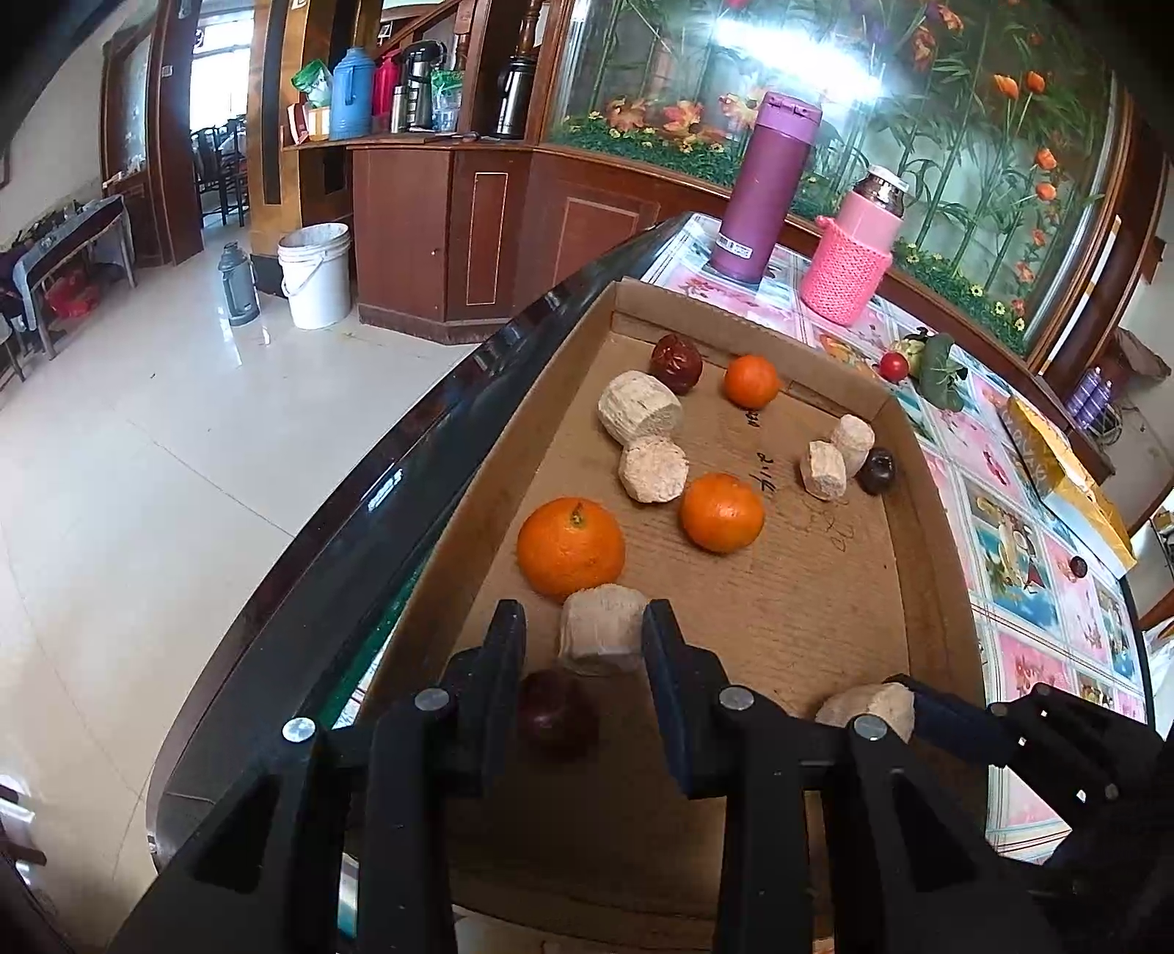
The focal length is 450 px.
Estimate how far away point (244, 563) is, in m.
0.852
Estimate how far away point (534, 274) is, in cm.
139.7
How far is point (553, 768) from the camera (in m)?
0.117
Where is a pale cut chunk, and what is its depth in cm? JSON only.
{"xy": [602, 638], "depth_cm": 12.2}
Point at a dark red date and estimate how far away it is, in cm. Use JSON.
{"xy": [555, 716], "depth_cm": 11.6}
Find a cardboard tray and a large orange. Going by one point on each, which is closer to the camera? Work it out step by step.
Cardboard tray: at (807, 624), depth ~ 16.4 cm
Large orange: at (571, 547), depth ~ 13.8 cm
Comparison: 13.8 < 16.4
Answer: large orange
